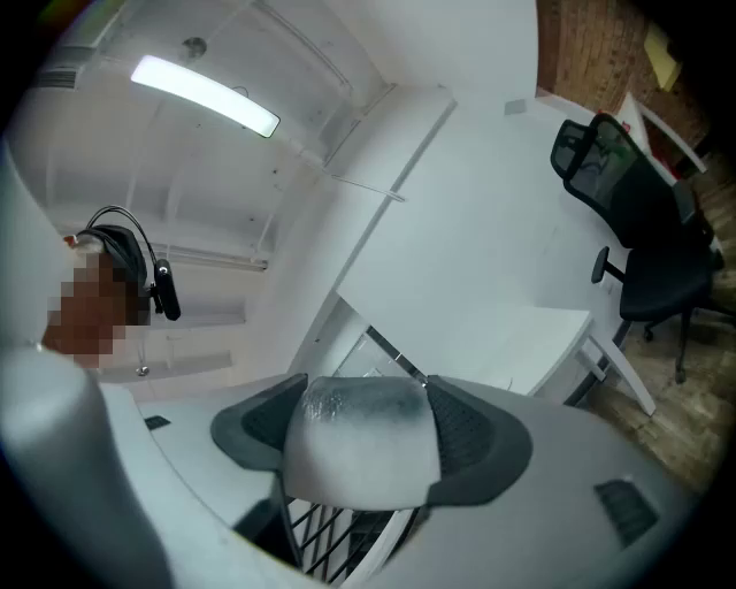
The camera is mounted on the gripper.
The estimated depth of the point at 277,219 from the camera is 7 ft.
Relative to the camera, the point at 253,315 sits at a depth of 8 ft.
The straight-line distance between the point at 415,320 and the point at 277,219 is 7 ft.
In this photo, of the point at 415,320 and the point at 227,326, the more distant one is the point at 227,326.
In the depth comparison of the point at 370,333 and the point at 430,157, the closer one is the point at 430,157.
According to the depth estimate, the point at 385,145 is 5 ft from the camera.
